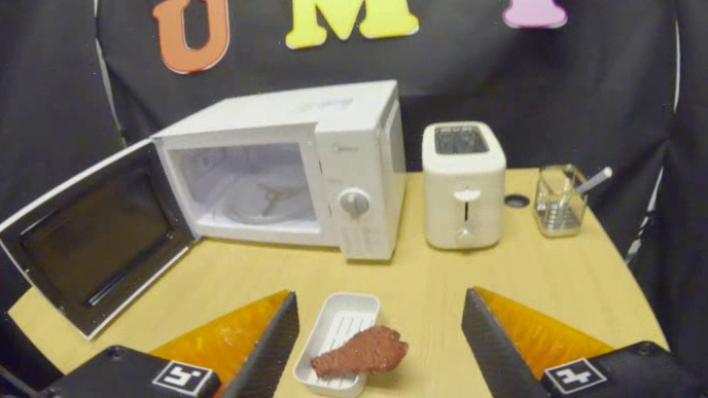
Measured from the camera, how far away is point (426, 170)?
46.8cm

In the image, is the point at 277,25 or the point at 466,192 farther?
the point at 277,25

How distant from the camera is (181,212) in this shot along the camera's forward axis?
0.559m

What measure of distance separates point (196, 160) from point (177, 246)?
19.0cm

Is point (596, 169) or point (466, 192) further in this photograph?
point (596, 169)

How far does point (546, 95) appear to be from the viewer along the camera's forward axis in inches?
26.86

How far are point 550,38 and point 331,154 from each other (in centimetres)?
66.8

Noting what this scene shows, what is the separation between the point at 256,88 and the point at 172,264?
575 mm

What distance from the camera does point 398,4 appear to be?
0.667 m

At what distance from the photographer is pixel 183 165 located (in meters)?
0.542

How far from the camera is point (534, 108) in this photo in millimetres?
709

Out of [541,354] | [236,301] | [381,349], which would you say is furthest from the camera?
[236,301]

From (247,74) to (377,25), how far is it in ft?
1.273

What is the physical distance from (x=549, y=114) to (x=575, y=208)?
15.35 inches

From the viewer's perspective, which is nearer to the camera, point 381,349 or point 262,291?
point 381,349

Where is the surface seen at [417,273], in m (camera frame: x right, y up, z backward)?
(0.094, -0.129, -0.477)

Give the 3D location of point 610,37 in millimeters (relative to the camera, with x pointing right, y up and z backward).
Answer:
(660, 449, -538)

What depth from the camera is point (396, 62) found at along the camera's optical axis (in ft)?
2.436

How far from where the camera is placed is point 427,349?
1.148ft

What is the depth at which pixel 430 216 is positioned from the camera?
1.636 ft

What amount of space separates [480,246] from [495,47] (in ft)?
1.777

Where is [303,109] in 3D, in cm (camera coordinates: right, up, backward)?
(-8.3, 16.1, -49.8)

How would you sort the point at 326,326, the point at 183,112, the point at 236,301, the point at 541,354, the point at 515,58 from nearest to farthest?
1. the point at 541,354
2. the point at 326,326
3. the point at 236,301
4. the point at 515,58
5. the point at 183,112
